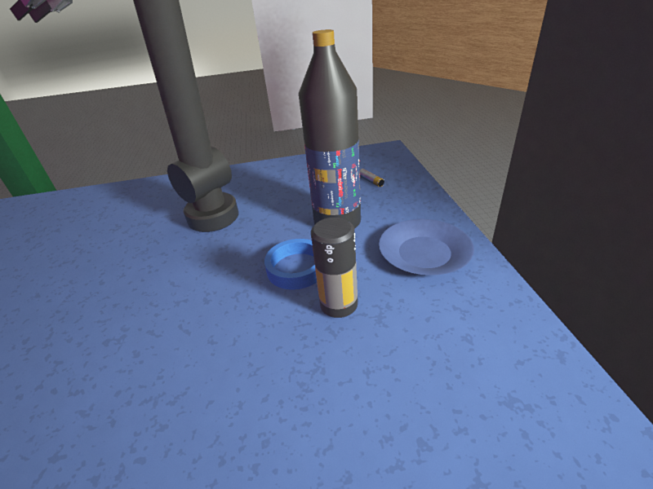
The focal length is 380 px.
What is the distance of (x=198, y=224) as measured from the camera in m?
0.695

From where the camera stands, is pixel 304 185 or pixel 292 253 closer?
pixel 292 253

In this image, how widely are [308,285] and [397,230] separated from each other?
0.184 meters

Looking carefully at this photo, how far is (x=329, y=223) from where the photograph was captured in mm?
460

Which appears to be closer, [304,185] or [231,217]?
[231,217]

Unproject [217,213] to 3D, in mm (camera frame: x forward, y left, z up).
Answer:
(693, 200, 58)

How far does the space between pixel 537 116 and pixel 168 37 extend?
861 millimetres

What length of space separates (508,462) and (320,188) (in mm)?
439

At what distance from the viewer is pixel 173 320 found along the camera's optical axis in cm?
53.6

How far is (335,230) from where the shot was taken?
448 mm

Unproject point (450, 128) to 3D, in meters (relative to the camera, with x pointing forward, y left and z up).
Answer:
(2.666, -0.877, 0.820)

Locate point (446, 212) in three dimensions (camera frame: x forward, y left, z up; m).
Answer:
(0.697, -0.220, 0.059)

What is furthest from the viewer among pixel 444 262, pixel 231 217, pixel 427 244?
pixel 231 217

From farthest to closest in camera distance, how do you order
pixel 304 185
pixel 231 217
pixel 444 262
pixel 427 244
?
pixel 304 185
pixel 231 217
pixel 427 244
pixel 444 262

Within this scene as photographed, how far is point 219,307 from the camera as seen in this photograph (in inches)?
21.62

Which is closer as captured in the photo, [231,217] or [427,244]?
[427,244]

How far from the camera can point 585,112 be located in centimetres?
80.1

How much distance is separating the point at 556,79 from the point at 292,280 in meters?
0.784

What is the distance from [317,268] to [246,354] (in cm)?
14.1

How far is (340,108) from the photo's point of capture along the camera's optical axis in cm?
54.2

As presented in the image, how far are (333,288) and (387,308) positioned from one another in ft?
0.305

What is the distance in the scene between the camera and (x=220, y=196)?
2.319 ft

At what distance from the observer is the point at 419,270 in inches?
21.88
